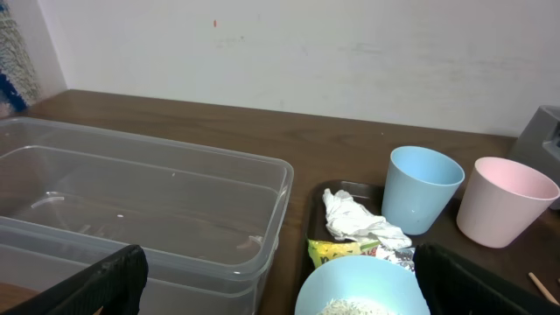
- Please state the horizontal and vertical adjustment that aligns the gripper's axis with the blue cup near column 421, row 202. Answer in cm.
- Right: 14.4 centimetres and down: 9.7 centimetres.
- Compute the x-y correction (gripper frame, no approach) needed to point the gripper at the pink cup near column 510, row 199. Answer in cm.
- Right: 22.3 centimetres and down: 8.5 centimetres.
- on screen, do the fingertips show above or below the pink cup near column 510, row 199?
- Below.
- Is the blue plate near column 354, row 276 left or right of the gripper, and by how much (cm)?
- Right: 6.2 centimetres.
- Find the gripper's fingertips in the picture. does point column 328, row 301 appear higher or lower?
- Lower.
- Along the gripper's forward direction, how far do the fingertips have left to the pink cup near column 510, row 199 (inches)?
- ~6.2 inches.
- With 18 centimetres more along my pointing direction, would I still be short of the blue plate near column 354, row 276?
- No.
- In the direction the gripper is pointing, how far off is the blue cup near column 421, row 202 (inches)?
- ~6.8 inches.
